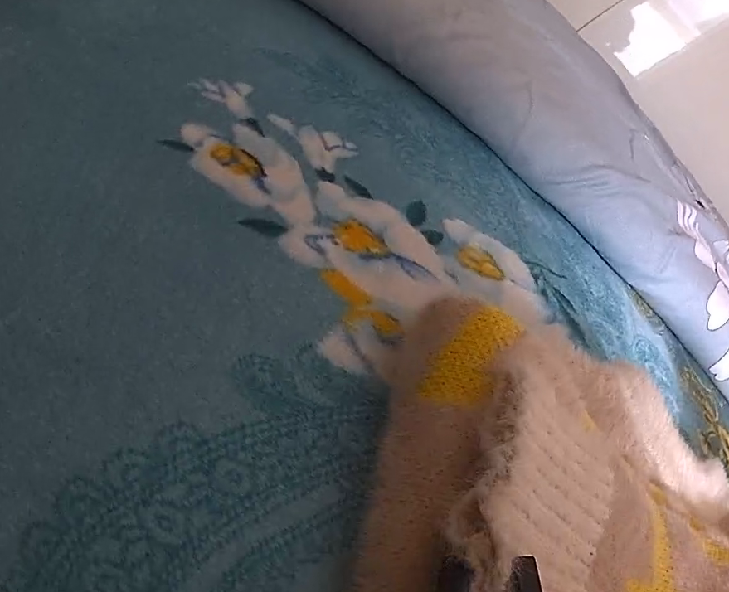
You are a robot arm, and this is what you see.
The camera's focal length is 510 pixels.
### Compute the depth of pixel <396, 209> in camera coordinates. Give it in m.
In this image, the depth of pixel <396, 209> is roughly 0.249 m.

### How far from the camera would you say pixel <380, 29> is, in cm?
The range from the camera to pixel <380, 29> is 32.8 cm.

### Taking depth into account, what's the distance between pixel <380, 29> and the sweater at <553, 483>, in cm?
Straight-line distance, pixel <380, 29> to the sweater at <553, 483>: 32.2 cm.

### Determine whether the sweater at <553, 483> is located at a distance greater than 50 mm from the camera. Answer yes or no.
yes

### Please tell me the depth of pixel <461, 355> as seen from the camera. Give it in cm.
Pixel <461, 355> has a depth from the camera of 15.0 cm.

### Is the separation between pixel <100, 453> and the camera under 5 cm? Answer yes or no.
no

